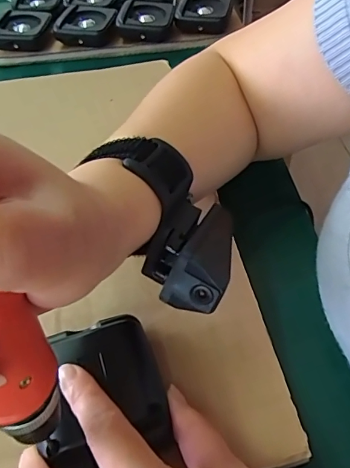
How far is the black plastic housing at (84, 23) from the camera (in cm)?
54.1
